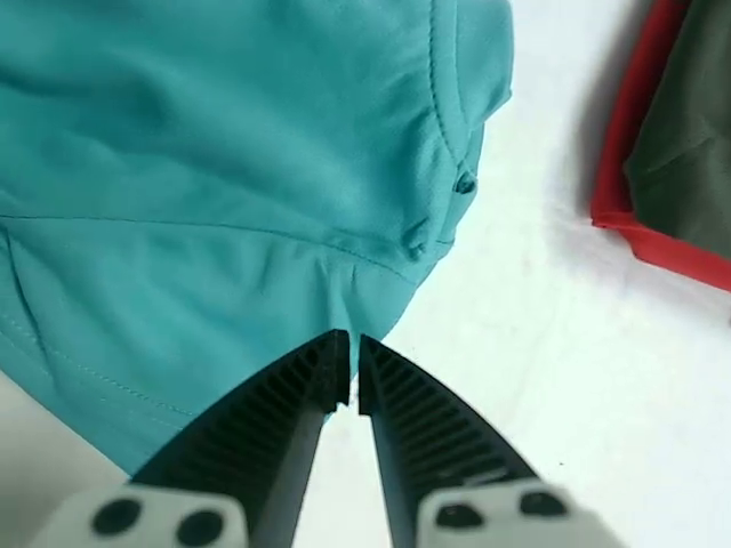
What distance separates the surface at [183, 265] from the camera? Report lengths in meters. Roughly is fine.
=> 0.18 meters
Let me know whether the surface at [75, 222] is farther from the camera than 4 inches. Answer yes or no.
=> yes
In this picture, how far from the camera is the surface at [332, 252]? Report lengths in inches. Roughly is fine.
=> 7 inches
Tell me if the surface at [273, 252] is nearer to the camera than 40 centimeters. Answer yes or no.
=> yes
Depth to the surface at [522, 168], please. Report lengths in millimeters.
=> 198 millimeters
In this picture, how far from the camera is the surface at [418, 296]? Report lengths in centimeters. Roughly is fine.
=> 20 centimeters
